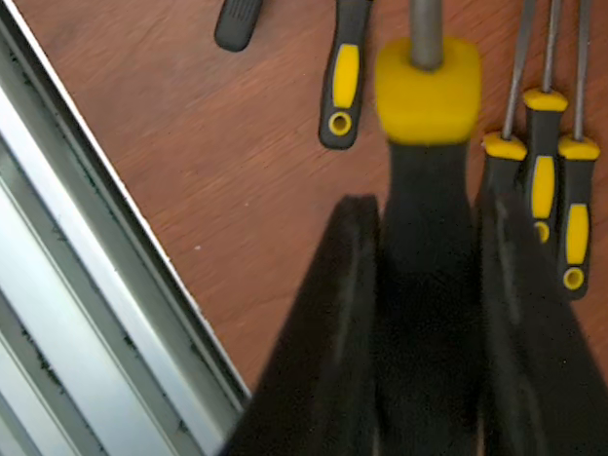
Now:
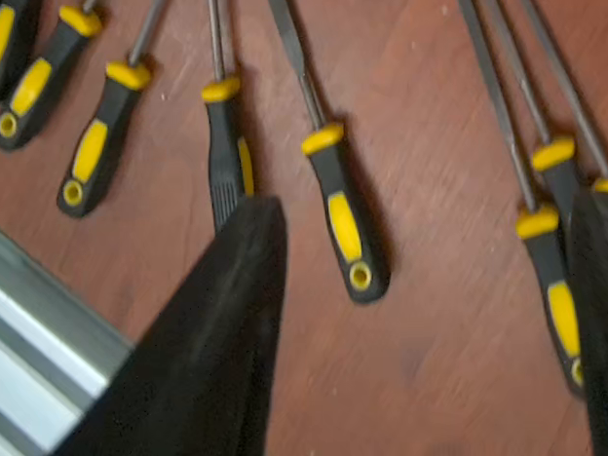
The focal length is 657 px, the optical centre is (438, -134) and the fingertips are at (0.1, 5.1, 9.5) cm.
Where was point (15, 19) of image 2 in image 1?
out of view
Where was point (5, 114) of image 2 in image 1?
out of view
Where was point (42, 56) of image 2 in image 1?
out of view
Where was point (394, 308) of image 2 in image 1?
[340, 159]
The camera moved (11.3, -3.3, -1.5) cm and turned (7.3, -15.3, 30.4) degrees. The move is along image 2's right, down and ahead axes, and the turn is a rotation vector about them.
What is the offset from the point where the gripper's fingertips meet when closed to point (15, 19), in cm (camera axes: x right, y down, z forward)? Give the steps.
Same point in image 1: out of view, so can't triangulate
Estimated depth ≈ 27.4 cm
Right of the camera ≈ -17.6 cm
Down from the camera ≈ 6.0 cm
From the fingertips = (right, down, depth) - fingertips = (-17.6, 6.0, 27.4) - (0.1, 5.1, 9.5) = (-17.7, 0.9, 17.9) cm
Is that point where the fingertips would close? no
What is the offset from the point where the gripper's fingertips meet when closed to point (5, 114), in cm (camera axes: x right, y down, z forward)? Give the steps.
Same point in image 1: out of view, so can't triangulate
Estimated depth ≈ 26.8 cm
Right of the camera ≈ -17.7 cm
Down from the camera ≈ 9.5 cm
From the fingertips = (right, down, depth) - fingertips = (-17.7, 9.5, 26.8) - (0.1, 5.1, 9.5) = (-17.8, 4.4, 17.3) cm
Is that point where the fingertips would close? no
